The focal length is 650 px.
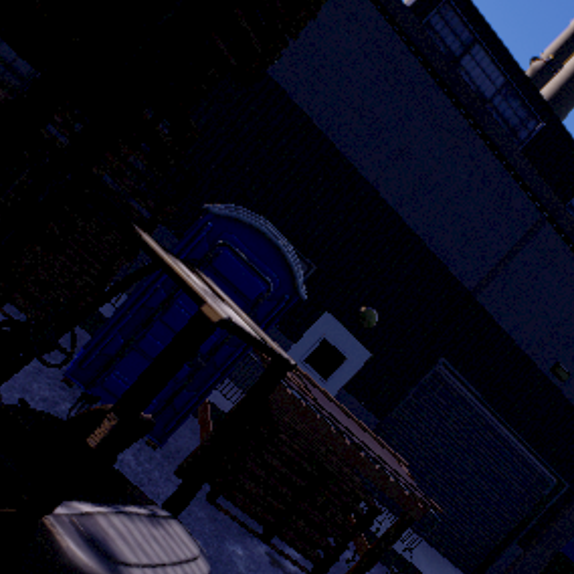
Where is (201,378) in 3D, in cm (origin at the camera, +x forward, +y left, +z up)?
(806, 104, -118)

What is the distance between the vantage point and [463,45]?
55.6ft

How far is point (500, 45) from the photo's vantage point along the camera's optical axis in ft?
55.5

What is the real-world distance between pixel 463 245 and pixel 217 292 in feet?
37.4

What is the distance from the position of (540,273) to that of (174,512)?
12929 mm

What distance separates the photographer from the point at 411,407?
581 inches

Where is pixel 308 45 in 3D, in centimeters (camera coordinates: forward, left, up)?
(1331, -48, 446)

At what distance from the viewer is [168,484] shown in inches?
287

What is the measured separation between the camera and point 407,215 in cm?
1396

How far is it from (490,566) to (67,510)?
50.0 ft

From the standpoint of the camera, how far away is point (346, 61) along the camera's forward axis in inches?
529

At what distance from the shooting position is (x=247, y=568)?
6778 mm

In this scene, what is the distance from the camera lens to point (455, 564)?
15433 millimetres

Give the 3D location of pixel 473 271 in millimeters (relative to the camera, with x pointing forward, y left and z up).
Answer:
(14319, -4189, 279)

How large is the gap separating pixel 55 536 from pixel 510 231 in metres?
13.4

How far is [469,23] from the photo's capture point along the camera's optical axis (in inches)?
661

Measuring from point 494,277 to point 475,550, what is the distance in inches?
277
